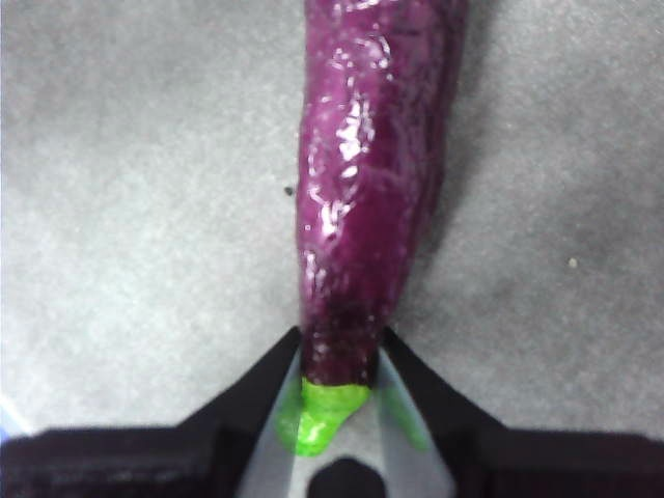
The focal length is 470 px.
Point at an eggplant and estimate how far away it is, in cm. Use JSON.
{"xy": [384, 57], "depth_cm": 9.2}
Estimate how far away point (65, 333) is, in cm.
14.6
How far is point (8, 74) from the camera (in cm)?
14.7
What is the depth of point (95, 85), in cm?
14.3
